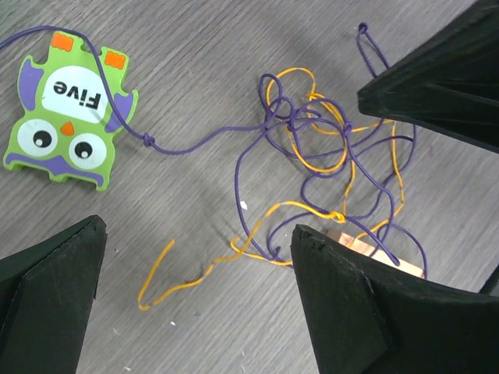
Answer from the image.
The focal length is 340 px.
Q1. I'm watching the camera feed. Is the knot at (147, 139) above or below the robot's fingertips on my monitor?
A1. In the picture, the knot at (147, 139) is above the robot's fingertips.

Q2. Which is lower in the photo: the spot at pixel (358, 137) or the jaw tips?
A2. In the photo, the jaw tips appear lower than the spot at pixel (358, 137).

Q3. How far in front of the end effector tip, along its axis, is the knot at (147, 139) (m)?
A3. Looks like 0.058 meters.

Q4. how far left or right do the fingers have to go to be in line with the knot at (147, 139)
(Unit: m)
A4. 0.028 meters to the left, roughly.

